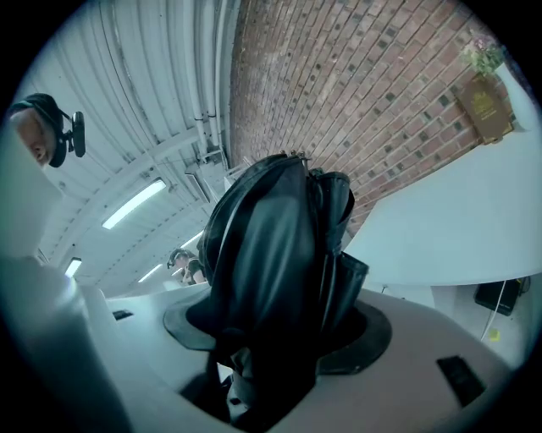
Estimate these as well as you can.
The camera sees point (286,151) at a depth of 108.5 cm.
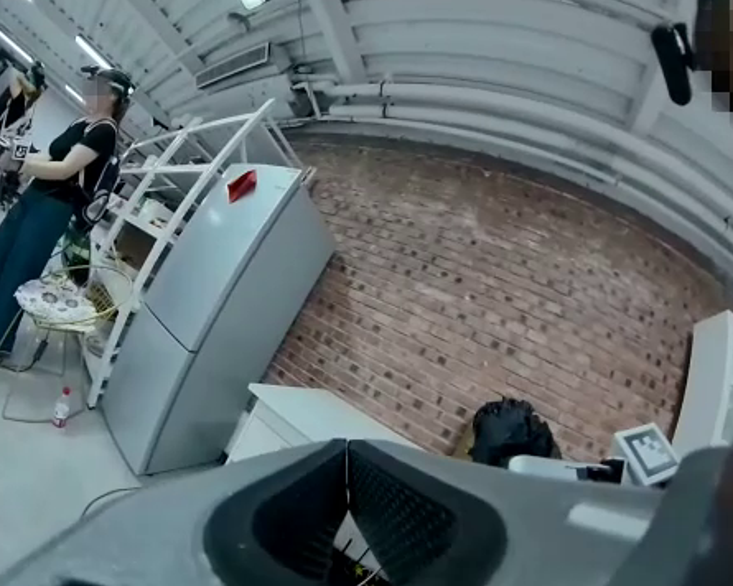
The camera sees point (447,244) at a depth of 136.5 cm.
